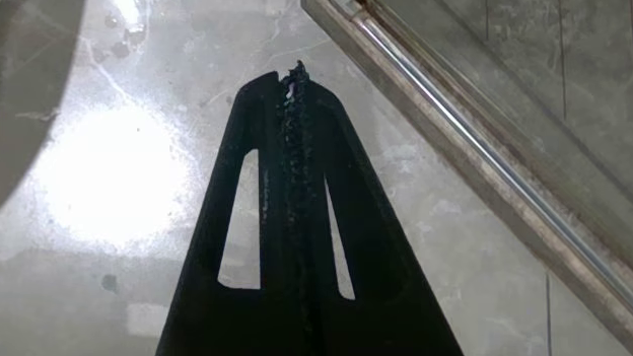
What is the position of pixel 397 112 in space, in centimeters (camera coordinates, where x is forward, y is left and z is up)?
(72.2, -8.4, 7.0)

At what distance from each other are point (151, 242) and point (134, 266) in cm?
2.8

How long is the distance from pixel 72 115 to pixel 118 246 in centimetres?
14.1

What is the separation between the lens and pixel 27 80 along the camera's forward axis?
0.64 m

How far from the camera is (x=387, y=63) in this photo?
68.9cm

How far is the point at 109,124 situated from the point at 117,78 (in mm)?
49

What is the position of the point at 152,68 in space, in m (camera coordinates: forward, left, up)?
(0.671, 0.170, 0.113)

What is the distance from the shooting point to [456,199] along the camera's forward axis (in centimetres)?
71.8

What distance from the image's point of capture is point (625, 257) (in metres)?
0.66

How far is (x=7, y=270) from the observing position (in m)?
0.61

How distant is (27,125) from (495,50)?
0.44 m

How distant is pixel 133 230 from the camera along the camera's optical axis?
2.122 ft

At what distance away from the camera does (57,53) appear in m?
0.65

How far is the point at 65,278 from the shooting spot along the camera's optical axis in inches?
24.62

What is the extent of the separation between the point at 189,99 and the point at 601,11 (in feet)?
1.27

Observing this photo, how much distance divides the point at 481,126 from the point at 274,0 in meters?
0.25

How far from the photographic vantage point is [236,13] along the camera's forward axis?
0.70 m

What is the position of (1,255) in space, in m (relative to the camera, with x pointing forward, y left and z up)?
(0.614, 0.304, -0.076)
